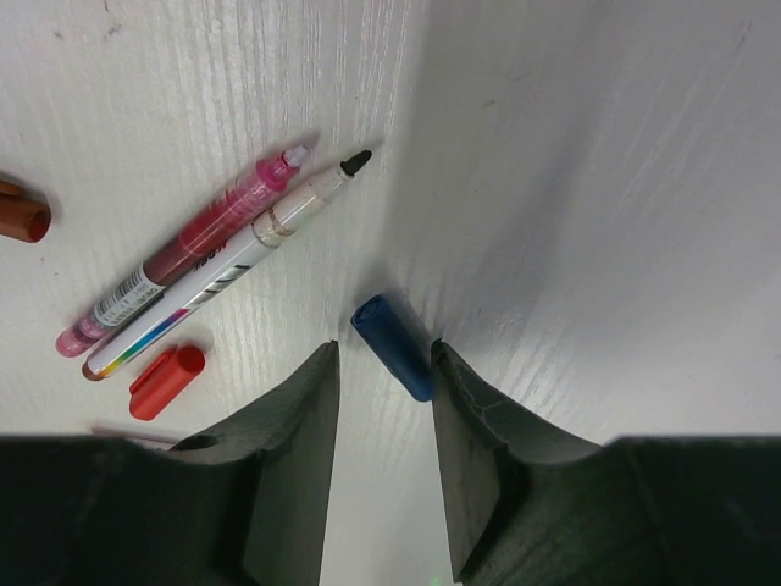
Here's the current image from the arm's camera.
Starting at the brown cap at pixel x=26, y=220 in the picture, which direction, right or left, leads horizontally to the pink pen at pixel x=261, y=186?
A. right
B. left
A.

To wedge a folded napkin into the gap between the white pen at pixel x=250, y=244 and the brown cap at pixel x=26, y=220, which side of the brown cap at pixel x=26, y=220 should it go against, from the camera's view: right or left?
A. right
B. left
A.

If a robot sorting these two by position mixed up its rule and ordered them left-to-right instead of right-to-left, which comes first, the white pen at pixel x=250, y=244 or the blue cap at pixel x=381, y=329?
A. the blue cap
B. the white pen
B.

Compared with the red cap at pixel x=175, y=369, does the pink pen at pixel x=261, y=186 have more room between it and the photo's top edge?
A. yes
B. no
B.

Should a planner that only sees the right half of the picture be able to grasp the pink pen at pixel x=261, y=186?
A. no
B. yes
A.

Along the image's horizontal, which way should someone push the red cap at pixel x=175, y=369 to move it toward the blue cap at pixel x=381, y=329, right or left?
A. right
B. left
A.

